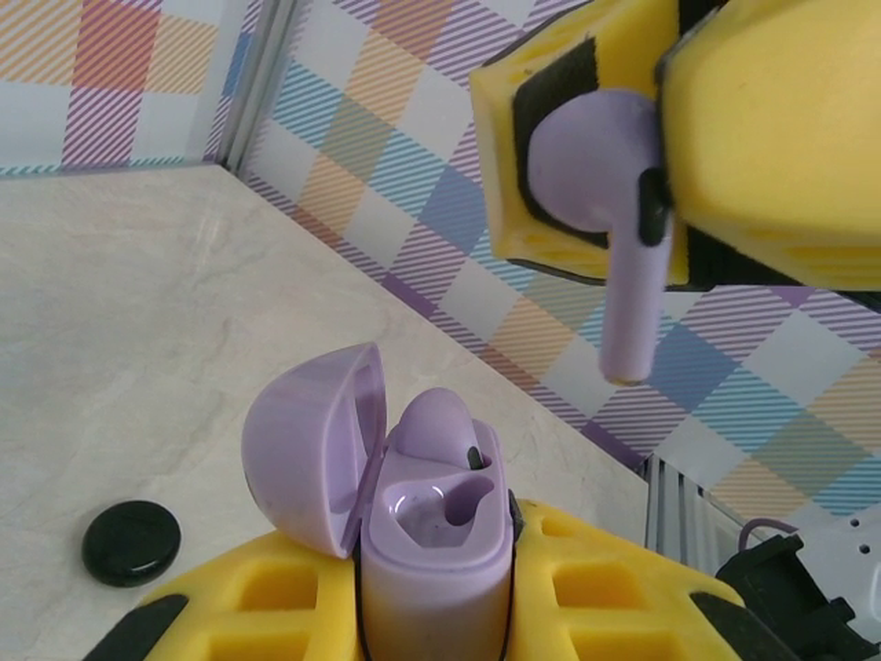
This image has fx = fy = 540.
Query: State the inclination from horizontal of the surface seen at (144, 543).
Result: 2°
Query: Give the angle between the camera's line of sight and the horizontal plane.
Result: 28°
